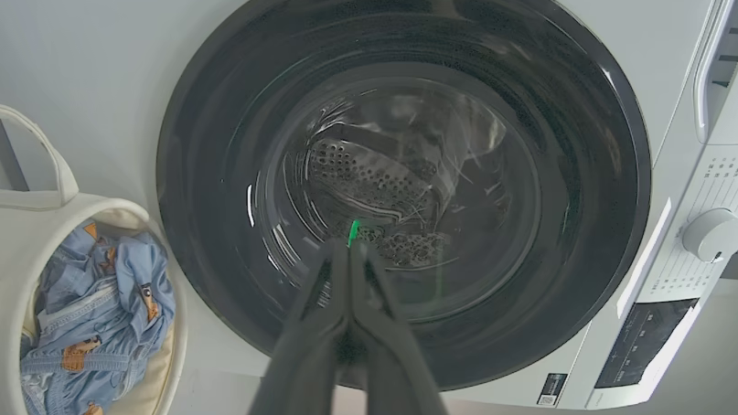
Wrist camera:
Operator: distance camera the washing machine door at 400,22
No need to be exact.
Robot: 0.38 m
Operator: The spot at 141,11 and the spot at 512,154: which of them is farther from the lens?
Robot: The spot at 512,154
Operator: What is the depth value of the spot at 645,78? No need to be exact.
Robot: 0.41 m
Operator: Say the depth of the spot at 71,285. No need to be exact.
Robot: 0.41 m
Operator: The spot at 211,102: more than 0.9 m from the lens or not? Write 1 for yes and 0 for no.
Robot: 0
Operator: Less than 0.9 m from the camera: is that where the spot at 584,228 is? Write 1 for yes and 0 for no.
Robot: 1
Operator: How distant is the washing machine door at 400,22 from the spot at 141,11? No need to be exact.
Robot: 0.24 m
